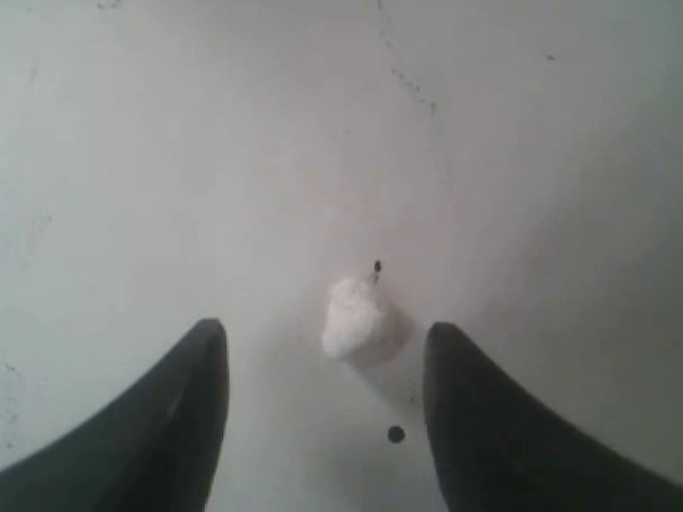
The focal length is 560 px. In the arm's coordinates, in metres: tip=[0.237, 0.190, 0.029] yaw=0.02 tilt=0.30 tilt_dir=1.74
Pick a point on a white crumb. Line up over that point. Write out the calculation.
White crumb: pixel (356, 322)
Going straight down, the gripper lands at: (324, 337)
Gap right in the picture ≈ 0.007 m
Gap up in the picture ≈ 0.004 m
Picture right, in the arm's axes = (cos(yaw), sin(yaw)) = (cos(0.02), sin(0.02)) = (1.000, 0.020)
Picture up, in the arm's axes = (-sin(yaw), cos(yaw)) = (-0.020, 1.000)
Move = gap right × picture right + gap up × picture up = 0.007 × (1.000, 0.020) + 0.004 × (-0.020, 1.000) = (0.007, 0.004) m
Goal = tip + move = (0.237, 0.190) + (0.007, 0.004) = (0.244, 0.194) m
Distance to move = √(0.007² + 0.004²) = 0.008 m
Lined up to begin with (within 0.02 m)? 0.008 < 0.02, so yes
